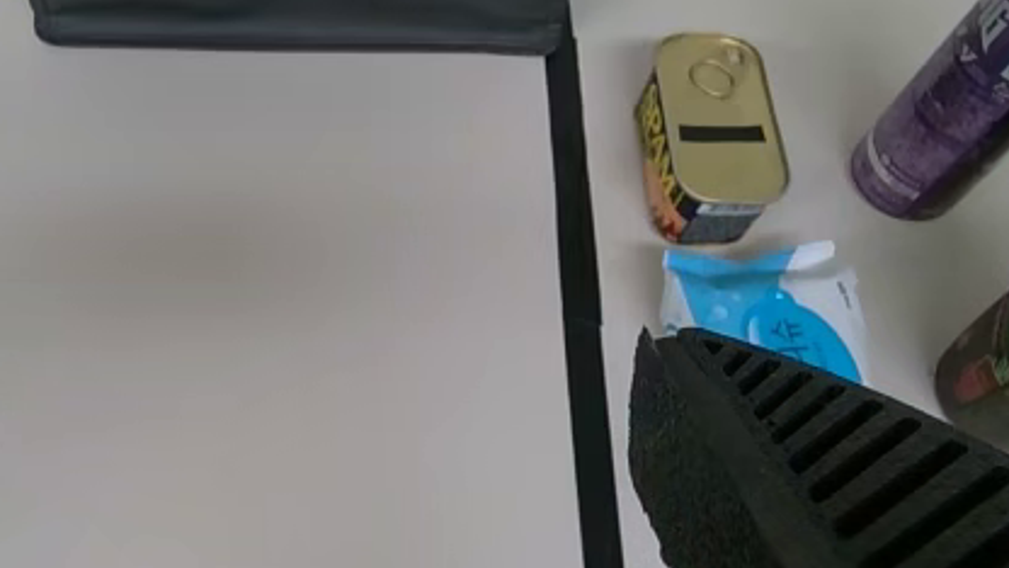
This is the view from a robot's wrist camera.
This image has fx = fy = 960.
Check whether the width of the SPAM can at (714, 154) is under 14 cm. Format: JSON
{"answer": true}
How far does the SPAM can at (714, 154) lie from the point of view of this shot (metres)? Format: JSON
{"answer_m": 0.461}
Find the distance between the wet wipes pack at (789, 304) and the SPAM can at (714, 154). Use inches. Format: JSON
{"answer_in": 3.3}
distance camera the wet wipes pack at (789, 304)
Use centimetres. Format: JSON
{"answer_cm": 42.2}
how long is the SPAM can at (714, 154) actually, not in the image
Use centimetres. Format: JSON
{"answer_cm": 10.8}
